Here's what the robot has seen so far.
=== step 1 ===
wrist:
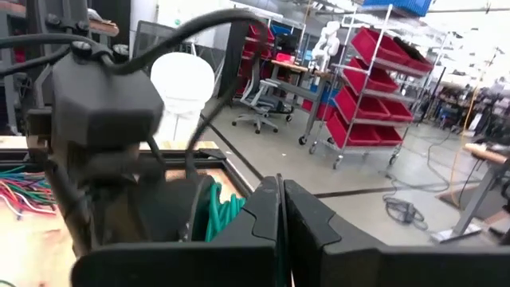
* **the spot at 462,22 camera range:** 4.4m.
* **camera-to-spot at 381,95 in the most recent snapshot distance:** 2.9m.
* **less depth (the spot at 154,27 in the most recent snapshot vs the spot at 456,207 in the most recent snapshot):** The spot at 456,207 in the most recent snapshot.
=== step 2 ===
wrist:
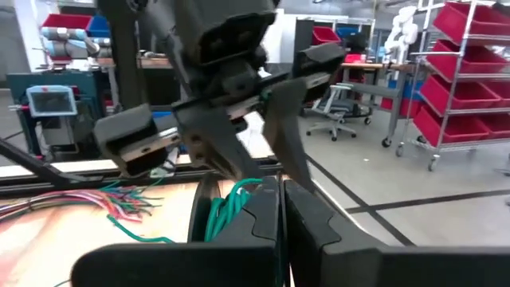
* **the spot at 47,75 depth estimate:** 1.9m.
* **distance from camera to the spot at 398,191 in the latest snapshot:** 2.2m.
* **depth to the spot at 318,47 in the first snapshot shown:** 3.2m.
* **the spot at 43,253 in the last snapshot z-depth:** 0.4m.
